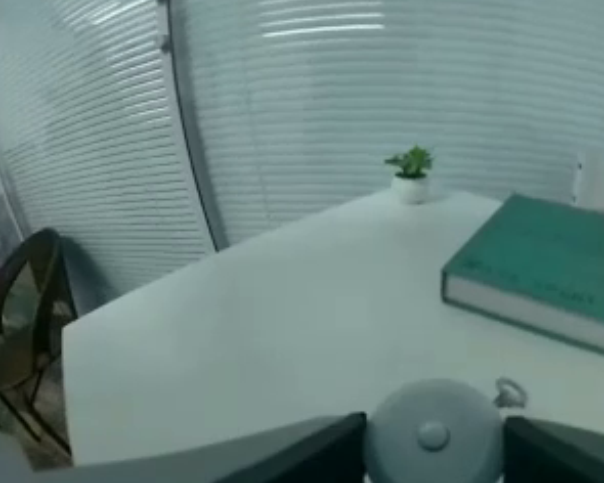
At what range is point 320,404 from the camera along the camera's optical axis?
201mm

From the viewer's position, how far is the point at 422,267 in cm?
31.7

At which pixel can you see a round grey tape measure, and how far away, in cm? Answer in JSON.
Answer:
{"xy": [433, 461], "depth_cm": 8.2}

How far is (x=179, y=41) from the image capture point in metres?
0.659

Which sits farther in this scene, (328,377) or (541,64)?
(541,64)

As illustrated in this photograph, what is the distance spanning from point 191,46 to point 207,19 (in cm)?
6.7

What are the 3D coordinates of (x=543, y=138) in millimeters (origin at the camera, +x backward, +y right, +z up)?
(-478, 465, 228)

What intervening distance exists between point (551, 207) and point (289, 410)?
0.396 m

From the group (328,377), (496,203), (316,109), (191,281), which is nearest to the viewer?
(328,377)

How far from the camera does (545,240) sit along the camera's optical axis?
25.3 cm

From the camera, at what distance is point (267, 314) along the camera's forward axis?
0.986ft

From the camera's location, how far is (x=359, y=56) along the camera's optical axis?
55.4 cm

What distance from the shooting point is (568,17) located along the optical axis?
1.184 feet

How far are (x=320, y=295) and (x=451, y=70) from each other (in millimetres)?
495

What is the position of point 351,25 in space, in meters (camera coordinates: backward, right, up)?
(-0.532, 0.062, 0.408)

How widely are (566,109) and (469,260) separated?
49.4 centimetres

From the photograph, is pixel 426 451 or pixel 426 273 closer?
pixel 426 451

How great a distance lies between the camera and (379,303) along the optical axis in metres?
0.280
